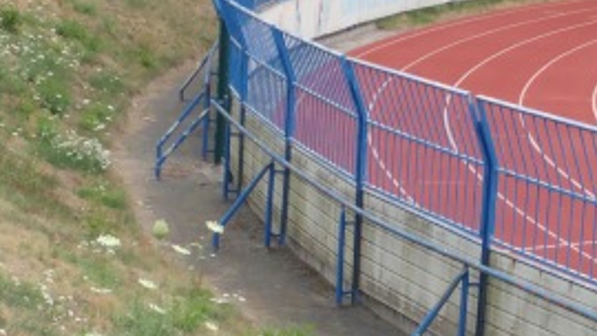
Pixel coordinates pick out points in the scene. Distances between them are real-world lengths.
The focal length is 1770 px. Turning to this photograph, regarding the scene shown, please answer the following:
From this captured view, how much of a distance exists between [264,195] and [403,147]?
15.1ft

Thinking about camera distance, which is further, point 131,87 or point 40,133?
point 131,87

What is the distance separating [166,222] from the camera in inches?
829

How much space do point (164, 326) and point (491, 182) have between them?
3.22m

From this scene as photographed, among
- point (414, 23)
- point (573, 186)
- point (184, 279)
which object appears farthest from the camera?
point (414, 23)

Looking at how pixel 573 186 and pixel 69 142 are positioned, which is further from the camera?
pixel 69 142

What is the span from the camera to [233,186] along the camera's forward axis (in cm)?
2281

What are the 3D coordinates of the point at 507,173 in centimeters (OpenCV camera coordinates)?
(182, 5, 1540)

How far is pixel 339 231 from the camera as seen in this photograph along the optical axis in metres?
18.2

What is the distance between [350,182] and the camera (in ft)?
59.3

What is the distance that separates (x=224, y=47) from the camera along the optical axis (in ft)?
79.6

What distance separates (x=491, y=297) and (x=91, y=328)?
367 centimetres

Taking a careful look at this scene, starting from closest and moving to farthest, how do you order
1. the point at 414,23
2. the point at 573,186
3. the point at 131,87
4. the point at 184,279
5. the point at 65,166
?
the point at 573,186, the point at 184,279, the point at 65,166, the point at 131,87, the point at 414,23

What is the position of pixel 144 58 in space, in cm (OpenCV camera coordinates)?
(-267, -190, 3081)

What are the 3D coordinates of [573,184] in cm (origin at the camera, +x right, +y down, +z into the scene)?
(231, 14, 1482)

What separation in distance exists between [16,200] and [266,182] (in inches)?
133

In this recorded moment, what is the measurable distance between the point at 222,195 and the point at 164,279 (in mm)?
4939

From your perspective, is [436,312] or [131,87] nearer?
[436,312]

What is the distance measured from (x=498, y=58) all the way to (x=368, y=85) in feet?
50.2

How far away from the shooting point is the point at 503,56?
1299 inches

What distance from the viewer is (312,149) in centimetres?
1943

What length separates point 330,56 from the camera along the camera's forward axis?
18.6 metres

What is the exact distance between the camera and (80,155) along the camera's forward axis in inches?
893
